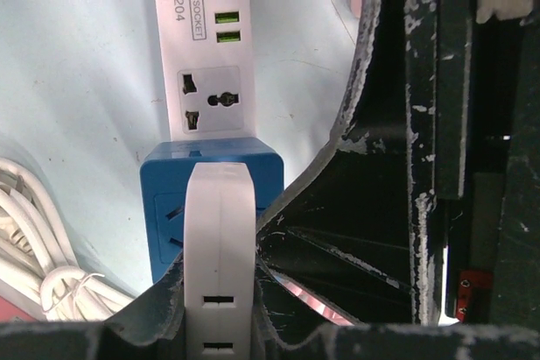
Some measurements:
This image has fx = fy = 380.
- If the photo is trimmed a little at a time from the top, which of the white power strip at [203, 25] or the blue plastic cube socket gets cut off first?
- The white power strip.
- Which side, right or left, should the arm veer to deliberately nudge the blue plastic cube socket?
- Left.
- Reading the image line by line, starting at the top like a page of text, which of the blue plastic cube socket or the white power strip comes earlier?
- The white power strip.
